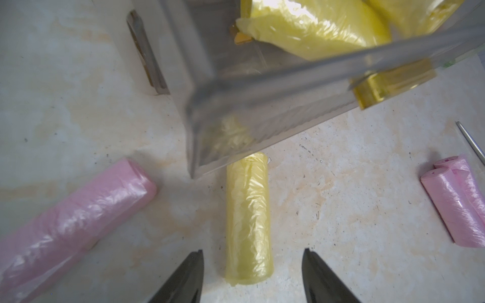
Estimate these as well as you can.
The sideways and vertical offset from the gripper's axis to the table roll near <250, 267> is 0.1 cm to the right and 3.9 cm down.
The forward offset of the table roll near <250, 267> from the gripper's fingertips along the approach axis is 1.9 cm.
